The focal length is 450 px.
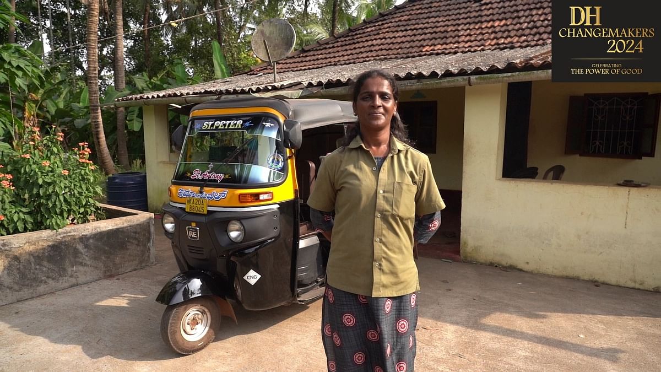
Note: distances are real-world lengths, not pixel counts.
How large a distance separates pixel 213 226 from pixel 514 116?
6.13 metres

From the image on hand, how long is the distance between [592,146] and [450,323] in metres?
5.62

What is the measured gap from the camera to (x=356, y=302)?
2.15 m

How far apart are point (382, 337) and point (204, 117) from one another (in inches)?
109

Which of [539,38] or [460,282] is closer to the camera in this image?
[460,282]

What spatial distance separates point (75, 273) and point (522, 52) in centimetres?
676

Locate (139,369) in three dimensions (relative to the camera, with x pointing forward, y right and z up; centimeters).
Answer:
(330, -141, -135)

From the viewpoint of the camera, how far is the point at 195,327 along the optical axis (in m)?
3.58

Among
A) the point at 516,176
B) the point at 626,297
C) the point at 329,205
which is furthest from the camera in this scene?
the point at 516,176

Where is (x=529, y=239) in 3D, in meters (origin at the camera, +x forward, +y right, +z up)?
(5.50, 2.44, -0.66)

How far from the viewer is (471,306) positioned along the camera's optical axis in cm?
448

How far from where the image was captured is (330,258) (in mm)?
2225

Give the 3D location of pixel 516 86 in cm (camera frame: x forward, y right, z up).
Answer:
(769, 320, 170)

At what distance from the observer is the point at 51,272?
188 inches

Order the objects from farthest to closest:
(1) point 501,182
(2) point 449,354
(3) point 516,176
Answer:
(3) point 516,176 > (1) point 501,182 > (2) point 449,354

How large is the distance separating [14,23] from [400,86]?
16.8 feet

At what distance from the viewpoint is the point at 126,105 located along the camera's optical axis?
9203 mm

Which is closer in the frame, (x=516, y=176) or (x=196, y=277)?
(x=196, y=277)

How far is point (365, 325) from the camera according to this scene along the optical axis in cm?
217

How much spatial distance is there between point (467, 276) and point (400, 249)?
142 inches

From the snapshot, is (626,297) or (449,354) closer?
(449,354)

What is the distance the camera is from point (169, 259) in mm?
6086

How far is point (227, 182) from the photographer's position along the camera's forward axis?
3654mm
